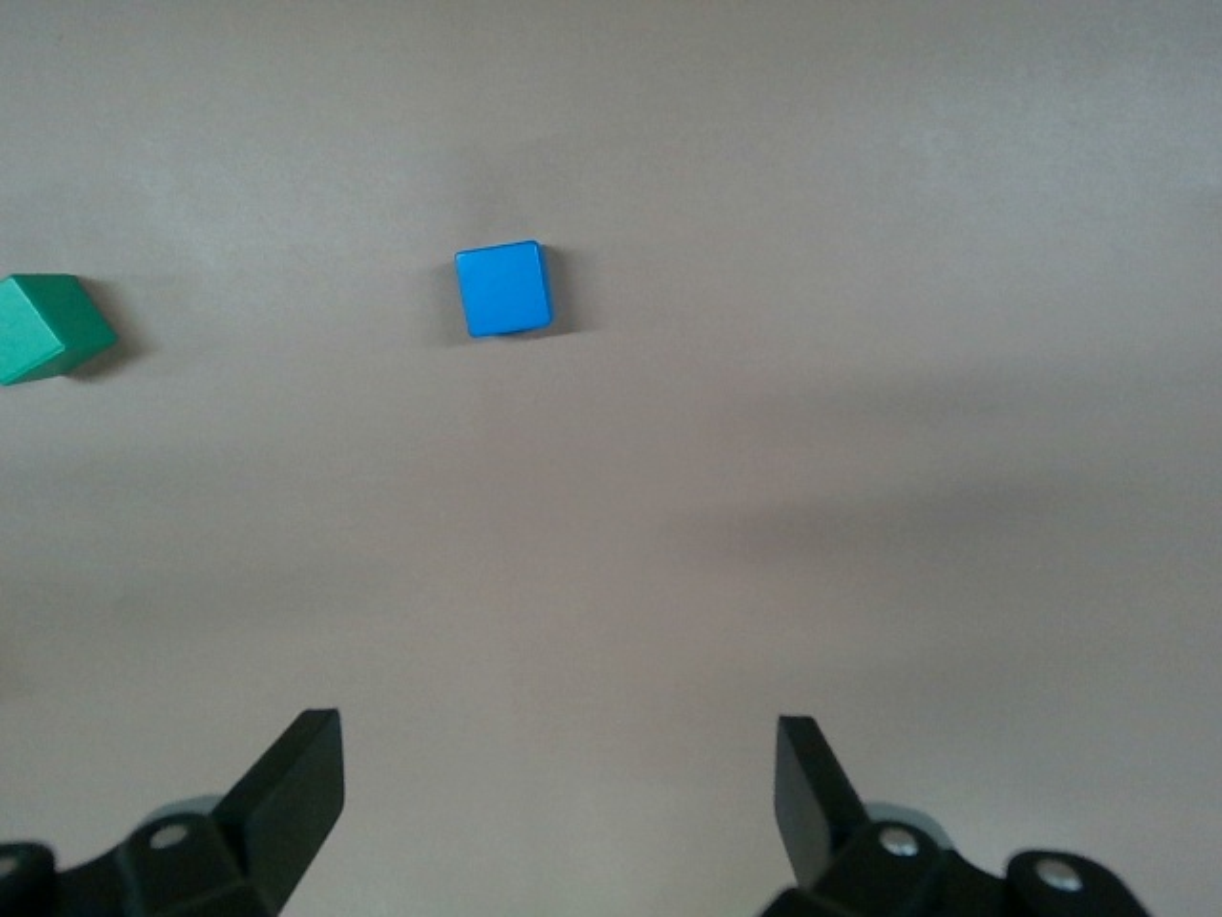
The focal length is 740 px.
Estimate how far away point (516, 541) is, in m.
0.52
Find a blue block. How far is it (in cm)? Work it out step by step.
Position in the image: (506, 287)
Edge pixels: (498, 245), (511, 334)
Apparent span = sqrt((511 - 498)**2 + (334 - 245)**2) = 90 px
Real span ~ 5.1 cm
Depth = focal length * real span / apparent span = 740 * 5.1 / 90 = 41.9 cm
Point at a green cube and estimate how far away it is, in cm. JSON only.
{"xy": [54, 323], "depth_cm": 42.7}
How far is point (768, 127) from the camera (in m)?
0.45
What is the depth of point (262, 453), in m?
0.50
